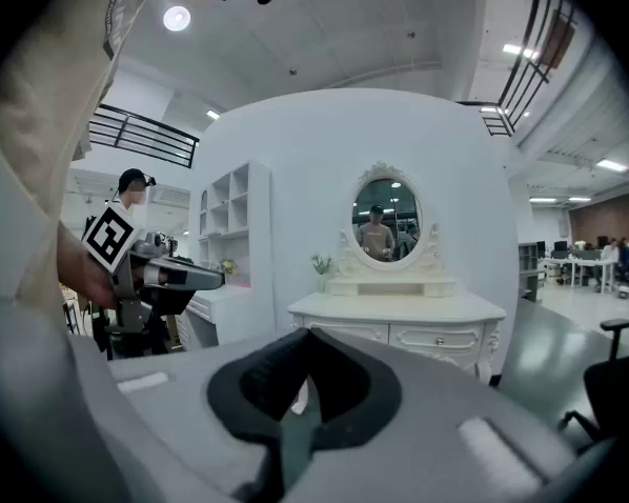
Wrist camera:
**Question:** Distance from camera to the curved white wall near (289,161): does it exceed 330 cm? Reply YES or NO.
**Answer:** NO

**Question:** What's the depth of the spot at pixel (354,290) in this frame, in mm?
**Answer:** 949 mm, roughly.

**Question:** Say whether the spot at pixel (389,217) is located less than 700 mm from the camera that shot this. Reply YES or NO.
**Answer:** NO

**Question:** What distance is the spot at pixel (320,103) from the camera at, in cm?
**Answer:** 125.5 cm.

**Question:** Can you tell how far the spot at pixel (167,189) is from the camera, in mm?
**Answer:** 2428 mm, roughly.

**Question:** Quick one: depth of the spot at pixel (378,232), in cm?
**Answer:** 104.6 cm, roughly.

